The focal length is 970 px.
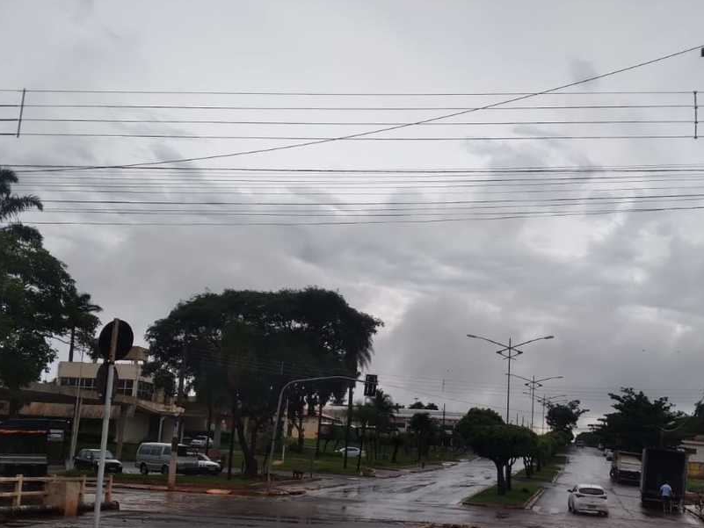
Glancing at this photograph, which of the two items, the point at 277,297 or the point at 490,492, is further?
the point at 277,297

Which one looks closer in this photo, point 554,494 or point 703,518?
point 703,518

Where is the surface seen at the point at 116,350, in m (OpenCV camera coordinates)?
(-3.03, 1.12, 12.47)

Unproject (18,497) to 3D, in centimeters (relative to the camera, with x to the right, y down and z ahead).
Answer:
(-860, 605, 2486)

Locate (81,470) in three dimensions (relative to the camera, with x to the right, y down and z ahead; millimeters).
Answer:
(-15606, 11942, 55553)

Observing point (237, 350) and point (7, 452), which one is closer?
point (7, 452)

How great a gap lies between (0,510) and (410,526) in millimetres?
11120

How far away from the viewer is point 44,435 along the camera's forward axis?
3978 cm

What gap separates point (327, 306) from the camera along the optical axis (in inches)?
3135

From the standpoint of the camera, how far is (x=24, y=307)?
100.0 ft

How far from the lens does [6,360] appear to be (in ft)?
99.7

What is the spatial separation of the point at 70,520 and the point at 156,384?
5101 cm

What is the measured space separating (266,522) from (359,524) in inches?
109

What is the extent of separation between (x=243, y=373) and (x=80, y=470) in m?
11.4

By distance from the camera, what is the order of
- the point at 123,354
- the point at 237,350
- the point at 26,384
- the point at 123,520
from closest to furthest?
1. the point at 123,354
2. the point at 123,520
3. the point at 26,384
4. the point at 237,350

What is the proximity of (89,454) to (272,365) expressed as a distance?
13.6m

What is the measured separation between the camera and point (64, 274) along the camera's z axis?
113 ft

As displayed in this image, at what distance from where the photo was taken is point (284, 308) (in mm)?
76820

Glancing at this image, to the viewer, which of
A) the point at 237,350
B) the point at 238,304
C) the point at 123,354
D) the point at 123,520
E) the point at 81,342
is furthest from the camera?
the point at 238,304

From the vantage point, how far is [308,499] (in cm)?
4194

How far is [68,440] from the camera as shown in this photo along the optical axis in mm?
76925

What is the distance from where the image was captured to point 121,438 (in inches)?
2764

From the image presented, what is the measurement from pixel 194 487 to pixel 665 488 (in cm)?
2437
